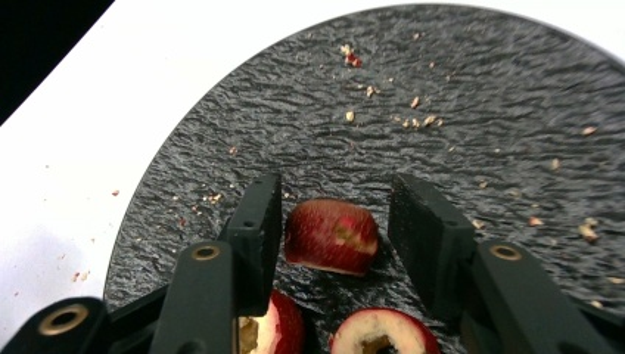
the red fruit chunk @ column 330, row 230 width, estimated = 2.6 centimetres
more distant: the red fruit chunk @ column 330, row 230 or the black textured plate @ column 518, row 84 = the black textured plate
true distance the black textured plate @ column 518, row 84 to the red fruit chunk @ column 330, row 230 = 8.5 centimetres
